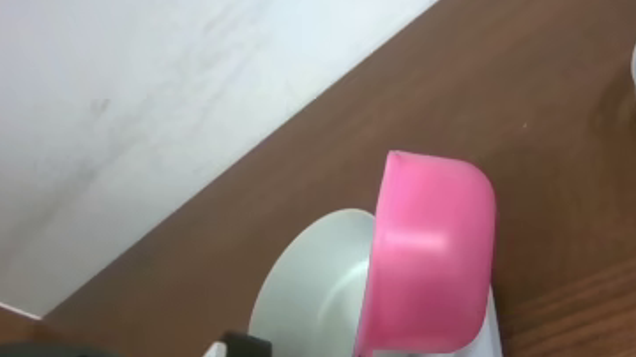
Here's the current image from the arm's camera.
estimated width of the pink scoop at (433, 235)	2.3 centimetres.
